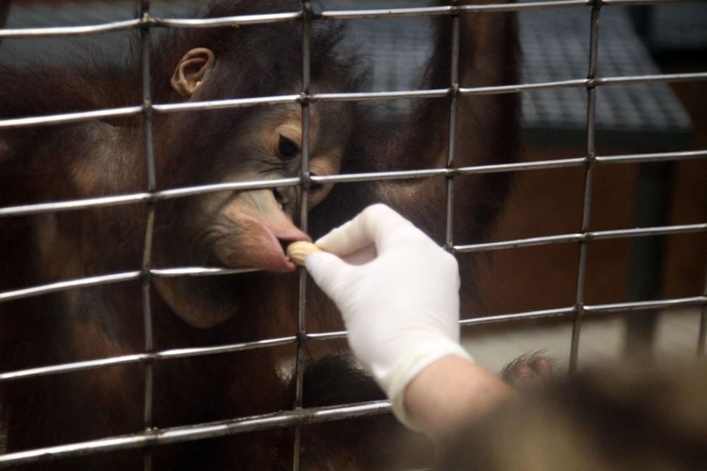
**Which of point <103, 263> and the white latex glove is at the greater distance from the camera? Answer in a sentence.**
Point <103, 263> is the farther one.

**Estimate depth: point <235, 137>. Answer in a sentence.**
I'd estimate 118.8 cm.

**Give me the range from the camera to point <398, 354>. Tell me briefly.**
85.4 cm, roughly.

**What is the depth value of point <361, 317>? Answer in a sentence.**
Point <361, 317> sits about 89.3 cm away.

